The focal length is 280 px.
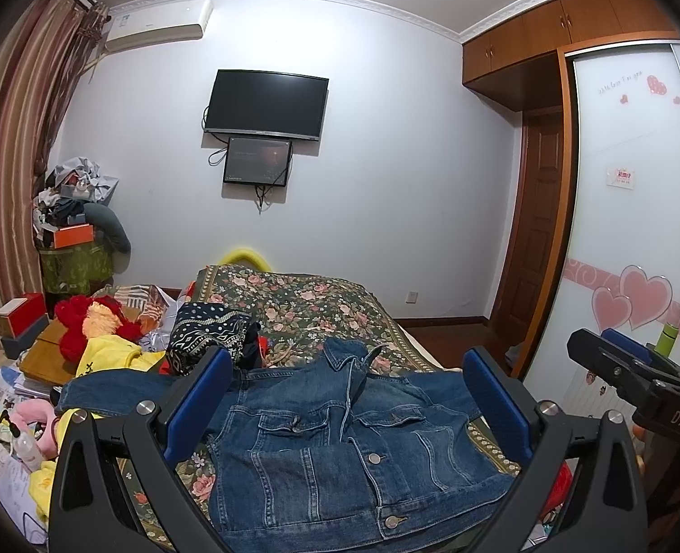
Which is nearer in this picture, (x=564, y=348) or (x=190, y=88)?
(x=564, y=348)

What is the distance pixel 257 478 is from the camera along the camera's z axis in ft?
0.892

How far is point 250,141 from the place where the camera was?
1.450 m

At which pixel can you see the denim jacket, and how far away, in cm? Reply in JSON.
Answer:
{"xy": [342, 453], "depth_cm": 29.0}

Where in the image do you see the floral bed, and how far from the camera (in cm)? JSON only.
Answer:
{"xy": [297, 300], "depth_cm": 100.2}

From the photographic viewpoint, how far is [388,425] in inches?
16.62

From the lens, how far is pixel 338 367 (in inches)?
21.25

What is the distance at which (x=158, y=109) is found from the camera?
1281 millimetres

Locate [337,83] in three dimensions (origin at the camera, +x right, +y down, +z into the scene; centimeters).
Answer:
(-2.1, -126.5, 149.9)

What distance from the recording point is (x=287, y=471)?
0.896 ft

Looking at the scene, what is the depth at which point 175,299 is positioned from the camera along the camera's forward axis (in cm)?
110.6

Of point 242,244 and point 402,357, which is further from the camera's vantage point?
point 242,244

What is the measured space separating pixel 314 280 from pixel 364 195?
2.867 feet

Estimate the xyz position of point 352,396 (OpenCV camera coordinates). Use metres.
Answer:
(0.022, 0.223, 0.481)

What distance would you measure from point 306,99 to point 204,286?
128.1cm

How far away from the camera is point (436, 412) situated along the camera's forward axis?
480 mm

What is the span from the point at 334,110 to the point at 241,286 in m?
1.309

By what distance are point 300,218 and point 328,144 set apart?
1.698 feet

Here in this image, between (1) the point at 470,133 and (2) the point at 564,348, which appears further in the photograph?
(1) the point at 470,133
